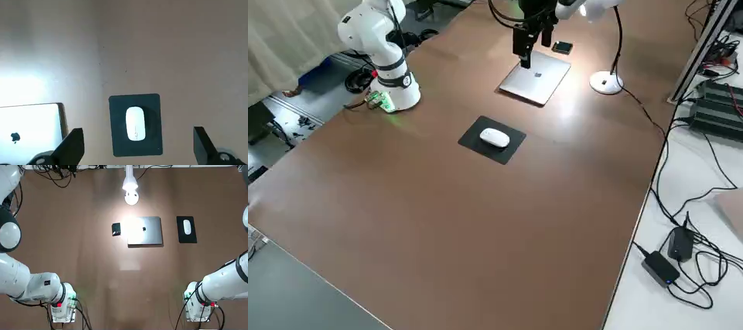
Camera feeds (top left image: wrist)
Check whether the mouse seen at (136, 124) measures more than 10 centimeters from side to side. No.
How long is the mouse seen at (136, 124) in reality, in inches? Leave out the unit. 4.3
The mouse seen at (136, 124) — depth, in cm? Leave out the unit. 58.0
